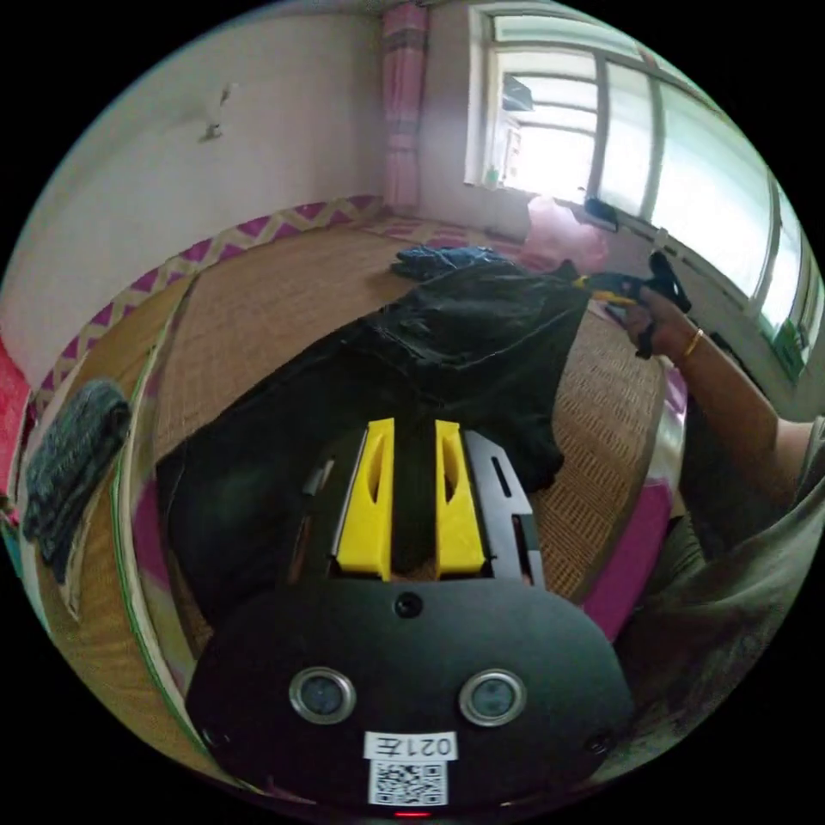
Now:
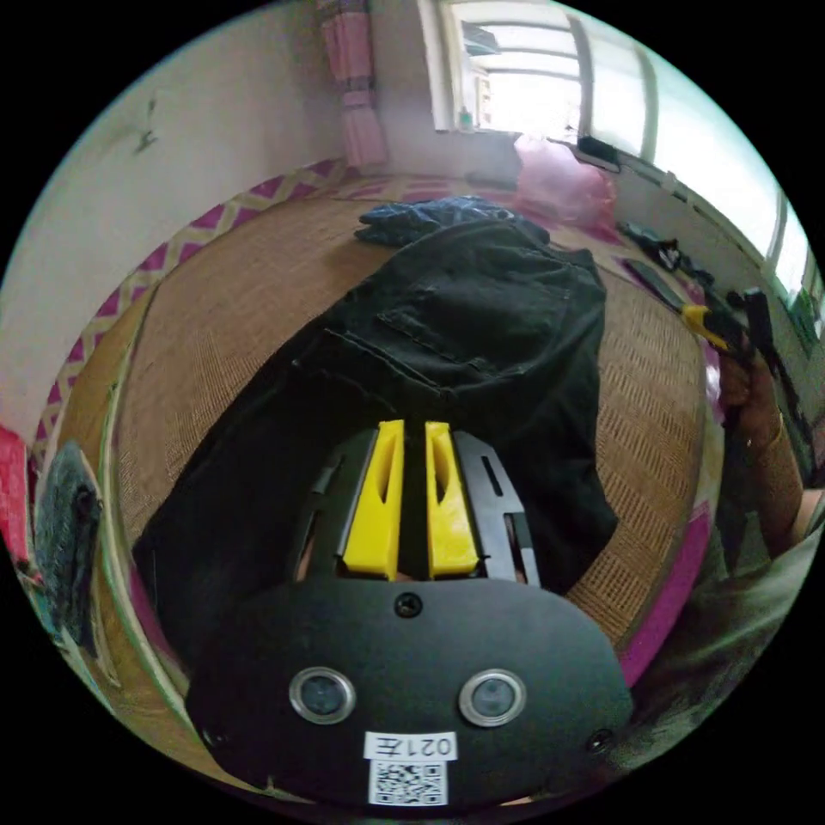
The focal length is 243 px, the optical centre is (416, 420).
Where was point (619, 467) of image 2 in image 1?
[574, 434]
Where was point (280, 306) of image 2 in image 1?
[328, 308]
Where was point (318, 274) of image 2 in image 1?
[359, 291]
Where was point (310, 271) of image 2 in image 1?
[352, 288]
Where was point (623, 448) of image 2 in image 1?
[578, 422]
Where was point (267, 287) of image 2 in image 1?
[315, 294]
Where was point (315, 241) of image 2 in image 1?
[355, 266]
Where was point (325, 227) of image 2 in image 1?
[362, 256]
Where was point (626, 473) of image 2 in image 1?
[580, 438]
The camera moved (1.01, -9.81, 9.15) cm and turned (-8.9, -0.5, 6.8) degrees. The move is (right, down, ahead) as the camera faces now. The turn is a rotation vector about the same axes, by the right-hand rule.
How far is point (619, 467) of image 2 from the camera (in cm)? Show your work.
In image 1: (574, 434)
Lens distortion: too large to triangulate
Depth by eye ≈ 18.9 cm
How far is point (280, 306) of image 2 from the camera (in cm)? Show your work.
In image 1: (328, 308)
Lens distortion: too large to triangulate
Depth by eye ≈ 34.7 cm
